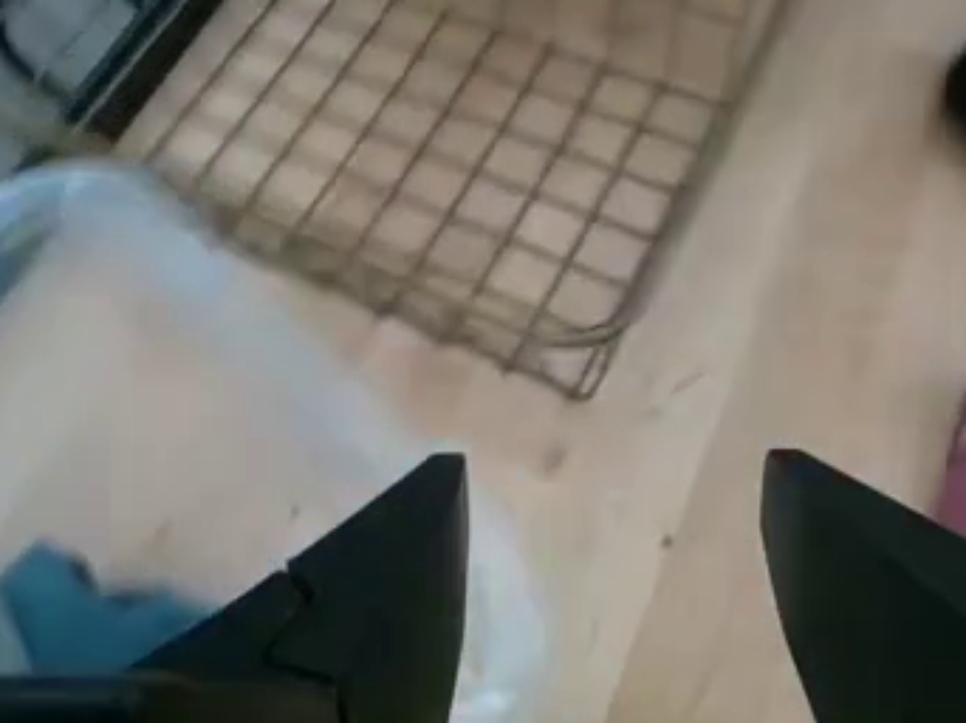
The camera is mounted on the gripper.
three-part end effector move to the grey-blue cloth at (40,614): left 0.163 m, down 0.129 m, forward 0.140 m
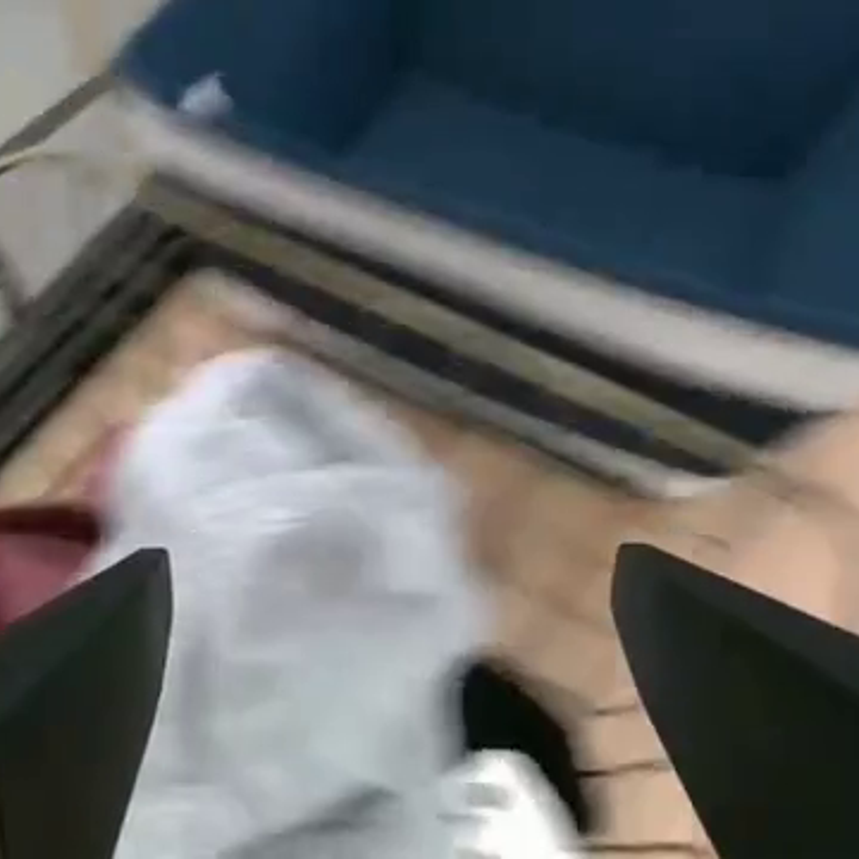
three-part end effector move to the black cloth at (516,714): right 0.059 m, down 0.128 m, forward 0.124 m
